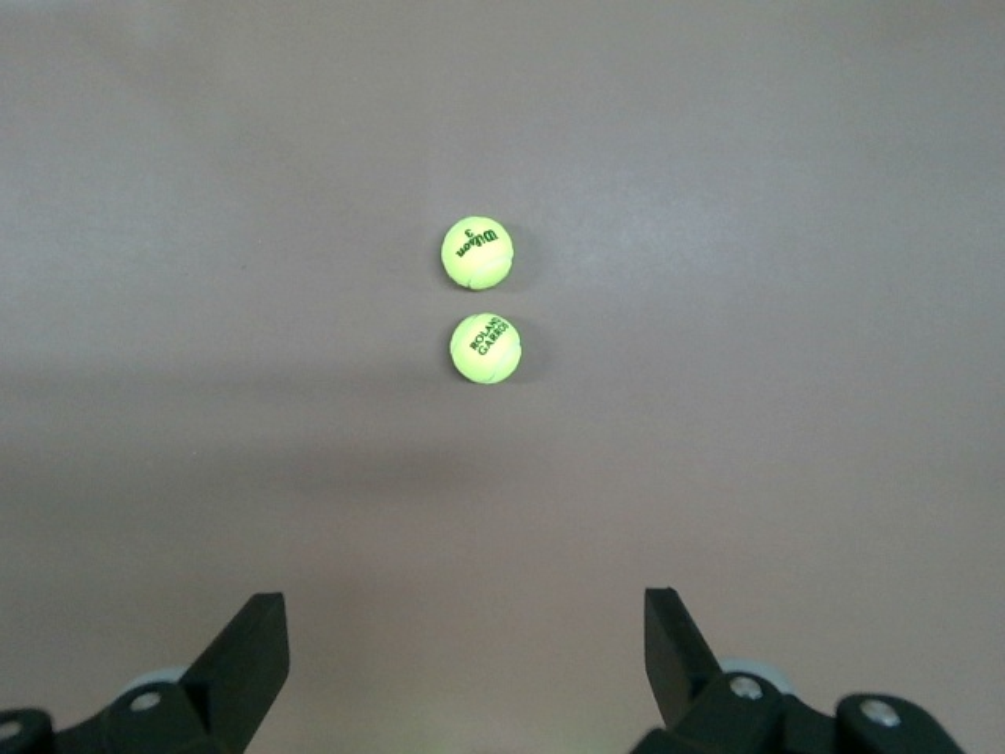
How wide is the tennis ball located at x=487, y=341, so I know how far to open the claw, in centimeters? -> My estimate is 6.6 cm.
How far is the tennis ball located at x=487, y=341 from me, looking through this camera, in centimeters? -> It's about 57.1 cm away.
